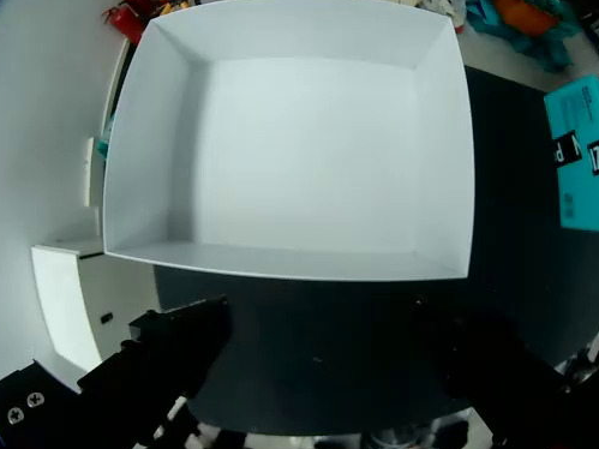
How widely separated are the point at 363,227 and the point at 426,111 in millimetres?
187

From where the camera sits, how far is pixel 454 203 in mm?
226

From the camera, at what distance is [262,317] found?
0.357m

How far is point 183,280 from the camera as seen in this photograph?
362mm

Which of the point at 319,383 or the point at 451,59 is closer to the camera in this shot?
the point at 451,59

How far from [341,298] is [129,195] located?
1.031ft

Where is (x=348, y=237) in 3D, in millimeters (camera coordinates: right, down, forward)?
(67, 17, 343)

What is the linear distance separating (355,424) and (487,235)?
41.5 cm

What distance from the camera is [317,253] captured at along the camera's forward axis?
329 millimetres

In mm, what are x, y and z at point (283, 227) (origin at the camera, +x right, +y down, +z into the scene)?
(-21, 4, 348)

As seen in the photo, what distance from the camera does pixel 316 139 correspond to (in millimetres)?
337

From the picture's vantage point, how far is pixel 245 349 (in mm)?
363

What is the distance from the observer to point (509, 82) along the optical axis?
304mm

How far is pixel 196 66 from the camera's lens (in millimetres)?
342

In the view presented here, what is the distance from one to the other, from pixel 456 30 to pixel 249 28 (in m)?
1.460

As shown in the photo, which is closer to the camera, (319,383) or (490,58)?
(319,383)

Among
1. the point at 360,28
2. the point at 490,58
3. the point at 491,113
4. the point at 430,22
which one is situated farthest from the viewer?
the point at 490,58

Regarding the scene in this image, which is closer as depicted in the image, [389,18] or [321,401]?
[389,18]

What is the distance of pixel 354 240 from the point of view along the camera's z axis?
34.3 centimetres

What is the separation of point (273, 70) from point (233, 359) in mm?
461

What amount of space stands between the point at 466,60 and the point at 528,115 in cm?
111.2

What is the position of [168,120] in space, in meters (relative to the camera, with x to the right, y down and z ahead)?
(-0.199, -0.151, 0.321)

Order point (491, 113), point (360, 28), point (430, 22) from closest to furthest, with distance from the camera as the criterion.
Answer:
1. point (430, 22)
2. point (360, 28)
3. point (491, 113)
